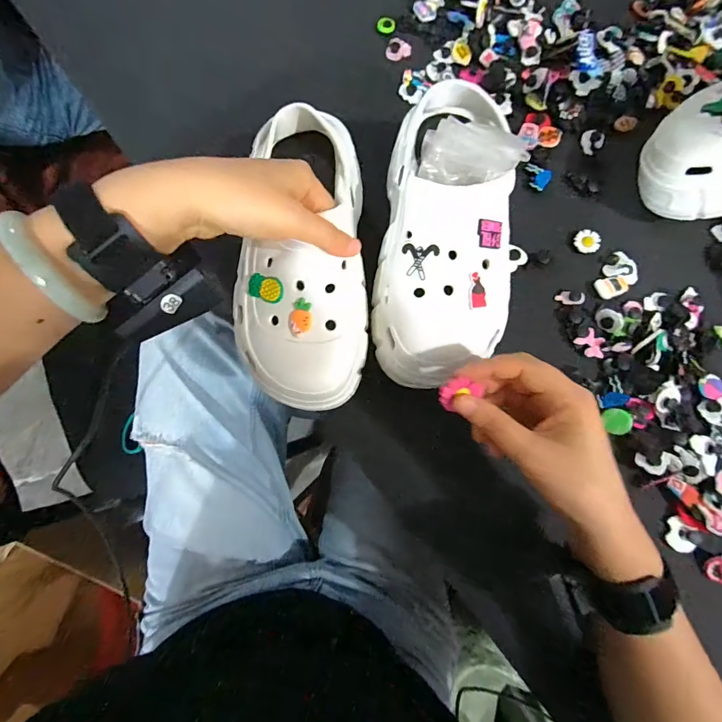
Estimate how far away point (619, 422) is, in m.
0.36
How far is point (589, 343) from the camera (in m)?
0.37
